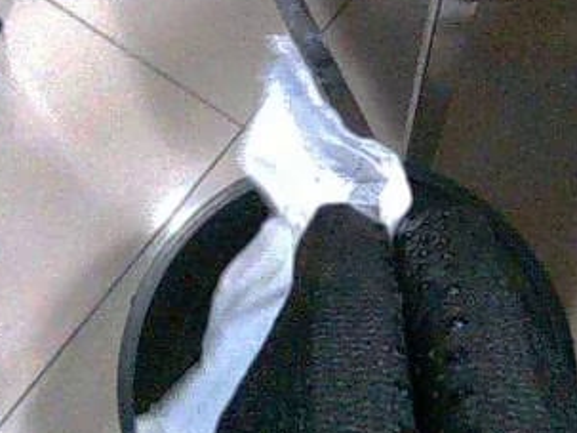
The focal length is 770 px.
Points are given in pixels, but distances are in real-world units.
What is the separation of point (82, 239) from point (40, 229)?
1.55 inches

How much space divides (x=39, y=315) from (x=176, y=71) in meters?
0.26

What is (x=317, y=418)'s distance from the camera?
0.06m

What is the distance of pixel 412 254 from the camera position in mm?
79

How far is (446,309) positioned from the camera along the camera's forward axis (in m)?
0.07

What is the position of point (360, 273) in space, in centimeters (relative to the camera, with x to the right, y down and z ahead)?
(0.7, 0.5, 7.3)

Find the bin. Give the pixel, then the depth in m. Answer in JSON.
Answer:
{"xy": [138, 338], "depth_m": 0.407}

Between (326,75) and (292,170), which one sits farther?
(326,75)

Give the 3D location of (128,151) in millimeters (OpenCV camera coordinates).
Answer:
(-148, -61, 722)

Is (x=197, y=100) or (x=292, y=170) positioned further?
(x=197, y=100)

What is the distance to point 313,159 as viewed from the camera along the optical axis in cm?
11.0

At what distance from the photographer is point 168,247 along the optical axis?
0.43 metres

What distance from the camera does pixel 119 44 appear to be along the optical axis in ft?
2.47

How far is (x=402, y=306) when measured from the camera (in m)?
0.07

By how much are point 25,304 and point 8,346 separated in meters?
0.04

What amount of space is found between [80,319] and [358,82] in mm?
326

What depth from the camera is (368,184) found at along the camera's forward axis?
0.11m

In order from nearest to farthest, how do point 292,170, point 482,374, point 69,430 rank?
1. point 482,374
2. point 292,170
3. point 69,430
